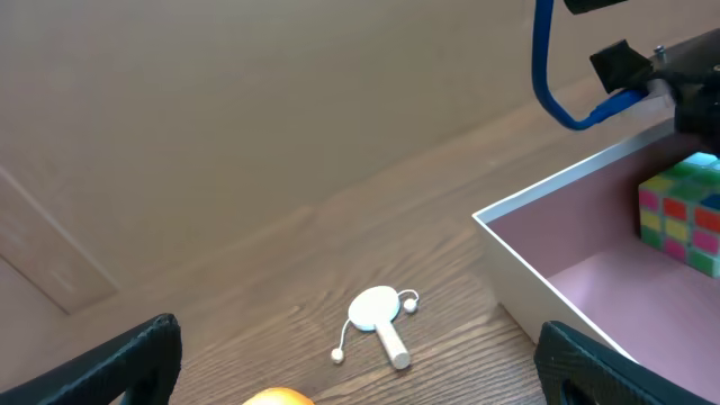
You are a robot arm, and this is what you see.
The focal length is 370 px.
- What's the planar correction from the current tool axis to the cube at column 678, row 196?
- It's 215 mm to the right and 31 mm down in the gripper's frame.
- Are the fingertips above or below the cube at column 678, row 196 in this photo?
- The fingertips appear below the cube at column 678, row 196 in the photo.
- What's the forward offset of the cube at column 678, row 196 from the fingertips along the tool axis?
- 152 mm or so.
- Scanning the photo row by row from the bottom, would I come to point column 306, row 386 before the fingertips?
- Yes.
